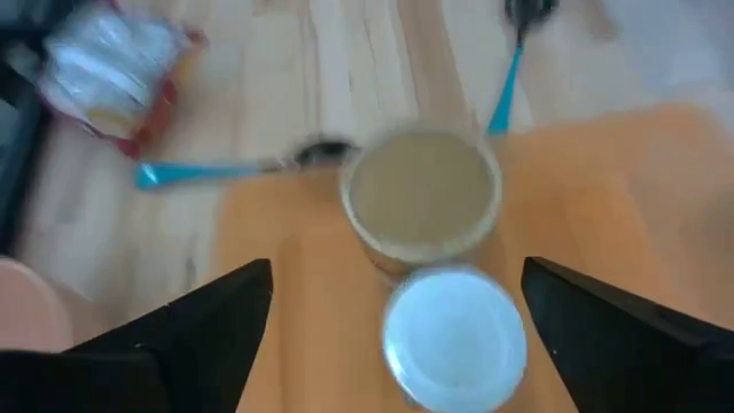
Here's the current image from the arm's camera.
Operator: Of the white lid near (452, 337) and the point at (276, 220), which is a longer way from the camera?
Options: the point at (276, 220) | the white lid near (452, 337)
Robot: the point at (276, 220)
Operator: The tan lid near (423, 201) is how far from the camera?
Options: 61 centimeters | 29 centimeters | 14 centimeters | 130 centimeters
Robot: 14 centimeters
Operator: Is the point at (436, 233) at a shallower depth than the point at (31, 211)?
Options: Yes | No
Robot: Yes
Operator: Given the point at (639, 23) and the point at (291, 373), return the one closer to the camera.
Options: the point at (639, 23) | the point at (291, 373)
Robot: the point at (291, 373)
